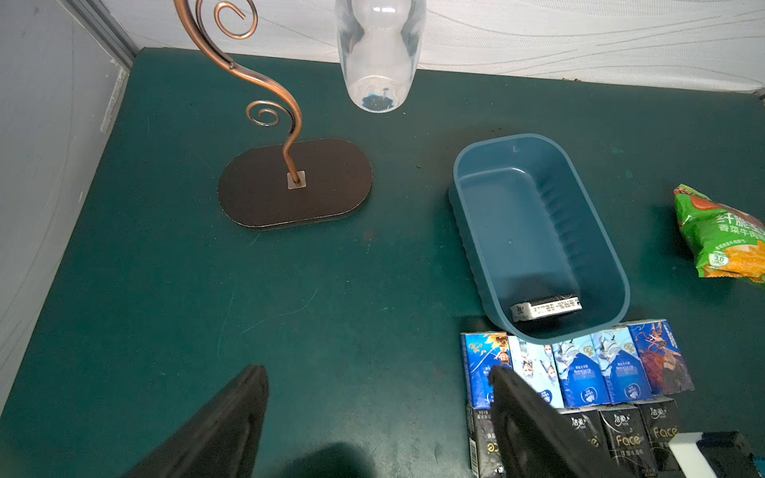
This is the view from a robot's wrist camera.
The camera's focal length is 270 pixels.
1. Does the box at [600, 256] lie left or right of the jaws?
Right.
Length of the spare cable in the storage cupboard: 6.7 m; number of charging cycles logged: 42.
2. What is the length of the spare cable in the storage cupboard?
6.7 m
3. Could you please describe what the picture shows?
The picture shows a dark green tabletop with a blue plastic bin containing one small item, rows of small blue and black packets beside it, a green and orange snack bag, a curled copper-coloured stand on a dark oval base, a clear vessel, and dark gripper fingers in the foreground.
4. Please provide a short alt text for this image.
A robot gripper is positioned over a dark green table holding a blue bin, small packets, a snack bag and a copper-coloured stand.
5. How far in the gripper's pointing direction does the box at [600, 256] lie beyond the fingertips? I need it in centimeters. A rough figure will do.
21cm.
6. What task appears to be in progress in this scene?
The gripper appears to be sorting or arranging small packets in and around a blue bin.
